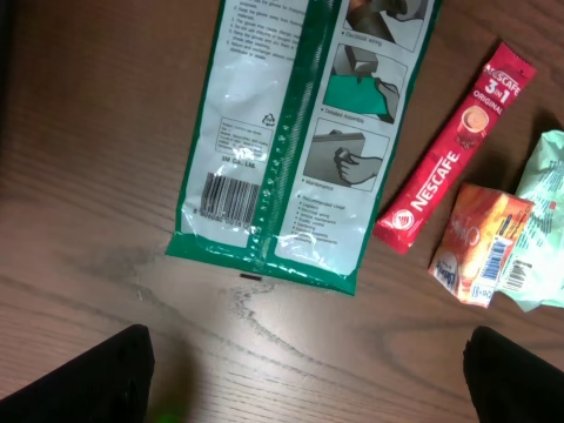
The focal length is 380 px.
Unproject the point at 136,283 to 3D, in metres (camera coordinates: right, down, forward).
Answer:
(-0.107, 0.054, 0.290)

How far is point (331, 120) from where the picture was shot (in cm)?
24.5

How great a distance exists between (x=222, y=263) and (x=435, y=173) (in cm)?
16.2

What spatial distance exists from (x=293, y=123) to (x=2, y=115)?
19.3 centimetres

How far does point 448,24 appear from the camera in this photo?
0.25 m

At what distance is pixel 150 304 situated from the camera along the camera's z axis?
29.4cm

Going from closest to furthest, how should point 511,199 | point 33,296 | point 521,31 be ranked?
point 511,199, point 521,31, point 33,296

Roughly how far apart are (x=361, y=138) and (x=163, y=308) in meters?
0.19

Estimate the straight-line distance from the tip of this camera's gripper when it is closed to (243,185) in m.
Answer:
0.17

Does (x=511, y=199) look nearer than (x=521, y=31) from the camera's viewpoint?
Yes

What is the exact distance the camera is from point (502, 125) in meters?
0.26

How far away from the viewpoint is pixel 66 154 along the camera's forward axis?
26.9 centimetres

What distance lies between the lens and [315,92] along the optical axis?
0.796 feet

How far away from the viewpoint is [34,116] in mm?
263

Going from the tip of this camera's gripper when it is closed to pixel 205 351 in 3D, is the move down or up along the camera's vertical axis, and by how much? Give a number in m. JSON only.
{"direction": "down", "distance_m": 0.077}

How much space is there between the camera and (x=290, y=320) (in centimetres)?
29.7

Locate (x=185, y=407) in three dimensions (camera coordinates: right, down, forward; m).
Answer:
(-0.079, 0.160, 0.315)

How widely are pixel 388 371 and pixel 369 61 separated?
0.785 ft

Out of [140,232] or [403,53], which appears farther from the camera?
[140,232]

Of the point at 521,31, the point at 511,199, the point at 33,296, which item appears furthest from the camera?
the point at 33,296

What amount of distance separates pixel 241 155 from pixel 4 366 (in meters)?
0.25

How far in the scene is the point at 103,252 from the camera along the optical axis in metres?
0.28

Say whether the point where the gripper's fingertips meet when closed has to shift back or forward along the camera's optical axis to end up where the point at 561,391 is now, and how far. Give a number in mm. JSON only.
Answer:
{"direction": "back", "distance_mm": 35}

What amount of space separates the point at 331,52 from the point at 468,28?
0.321 ft

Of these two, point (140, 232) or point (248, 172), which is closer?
point (248, 172)

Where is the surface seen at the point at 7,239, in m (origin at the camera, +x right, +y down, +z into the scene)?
(-0.195, 0.020, 0.283)

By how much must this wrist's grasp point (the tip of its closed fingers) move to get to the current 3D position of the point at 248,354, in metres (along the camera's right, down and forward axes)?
(-0.031, 0.079, 0.209)
